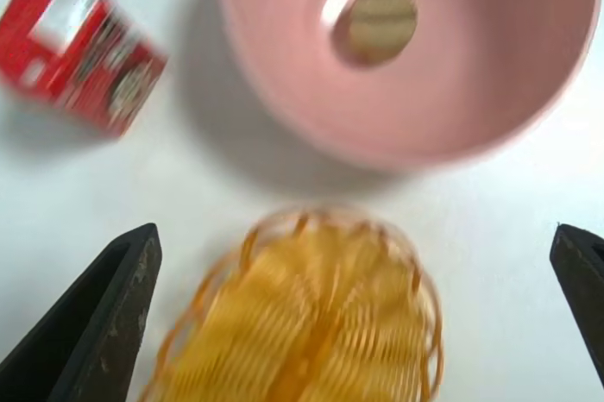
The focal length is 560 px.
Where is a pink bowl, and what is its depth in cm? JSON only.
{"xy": [414, 112], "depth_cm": 27.8}
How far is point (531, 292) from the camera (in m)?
0.30
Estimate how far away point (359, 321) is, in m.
0.28
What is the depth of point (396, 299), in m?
0.27
